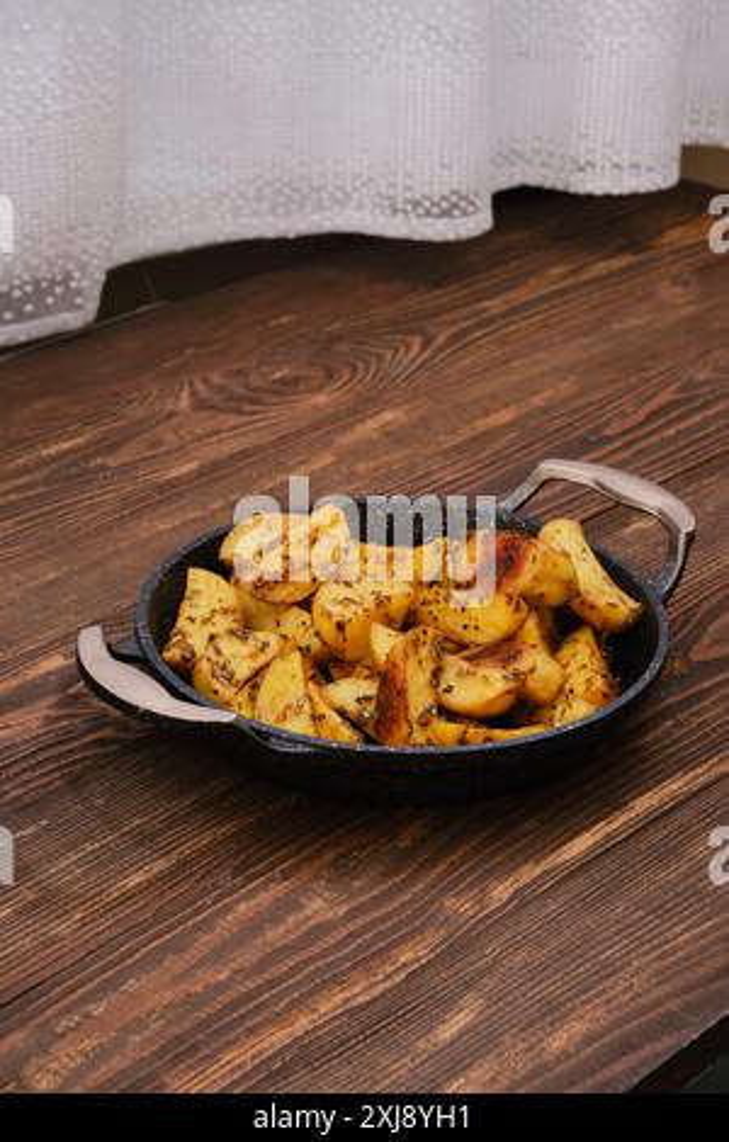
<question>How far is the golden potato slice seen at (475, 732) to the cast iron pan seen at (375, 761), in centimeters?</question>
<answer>5.1 centimeters.</answer>
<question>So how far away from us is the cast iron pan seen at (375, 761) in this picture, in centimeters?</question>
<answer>132.2 centimeters.</answer>
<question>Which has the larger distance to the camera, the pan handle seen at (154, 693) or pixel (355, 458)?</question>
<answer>Pixel (355, 458).</answer>
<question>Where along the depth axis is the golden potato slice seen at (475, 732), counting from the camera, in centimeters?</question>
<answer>133.9 centimeters.</answer>
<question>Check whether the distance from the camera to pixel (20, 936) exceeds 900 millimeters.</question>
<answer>Yep.</answer>
